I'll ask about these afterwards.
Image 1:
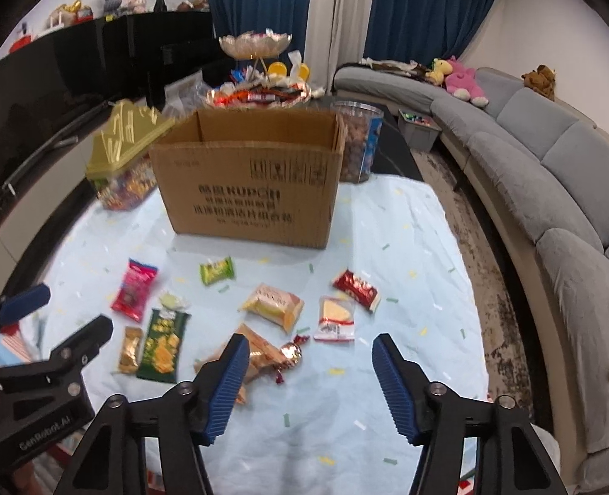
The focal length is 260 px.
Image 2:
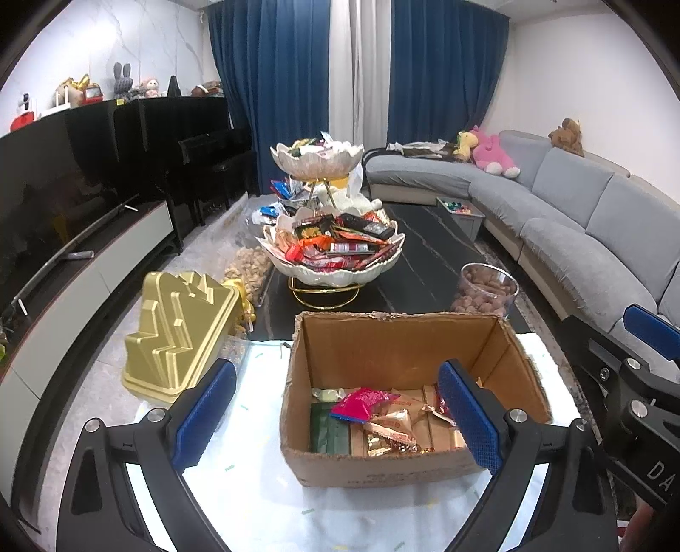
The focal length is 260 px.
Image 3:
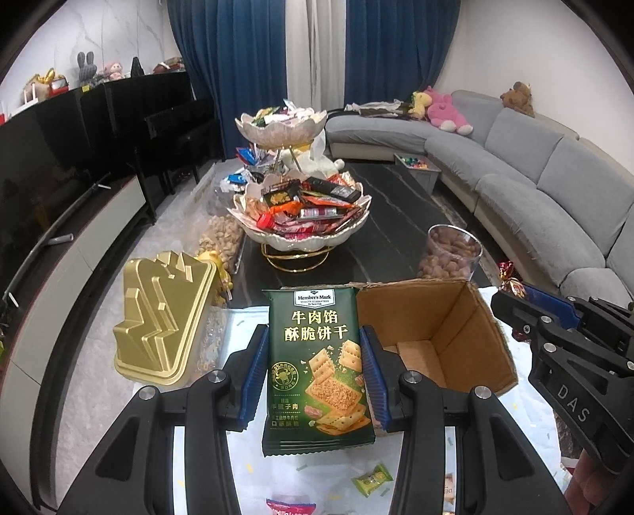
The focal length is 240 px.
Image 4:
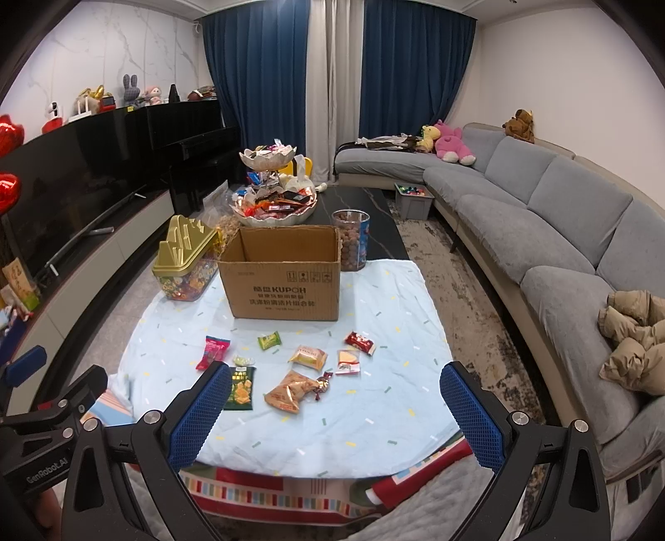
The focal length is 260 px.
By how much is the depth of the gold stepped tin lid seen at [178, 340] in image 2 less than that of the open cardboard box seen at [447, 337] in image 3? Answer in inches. 1.7 inches.
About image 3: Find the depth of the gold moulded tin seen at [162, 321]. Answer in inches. 9.7 inches.
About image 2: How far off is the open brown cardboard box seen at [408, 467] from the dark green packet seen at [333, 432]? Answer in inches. 5.4 inches.
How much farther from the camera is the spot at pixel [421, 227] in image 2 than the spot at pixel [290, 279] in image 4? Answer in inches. 13.6 inches.
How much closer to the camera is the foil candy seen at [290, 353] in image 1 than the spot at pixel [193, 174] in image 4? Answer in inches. 64.0 inches.
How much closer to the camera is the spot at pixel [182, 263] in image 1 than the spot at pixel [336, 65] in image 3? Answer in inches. 56.5 inches.
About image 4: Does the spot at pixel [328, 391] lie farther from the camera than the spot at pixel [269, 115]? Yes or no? No.
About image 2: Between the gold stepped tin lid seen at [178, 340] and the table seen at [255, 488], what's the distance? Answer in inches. 7.9 inches.
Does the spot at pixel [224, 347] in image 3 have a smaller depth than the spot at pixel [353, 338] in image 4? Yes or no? Yes.
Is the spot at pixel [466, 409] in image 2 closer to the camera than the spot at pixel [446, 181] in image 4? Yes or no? Yes.
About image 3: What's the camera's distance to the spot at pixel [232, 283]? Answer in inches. 18.5 inches.
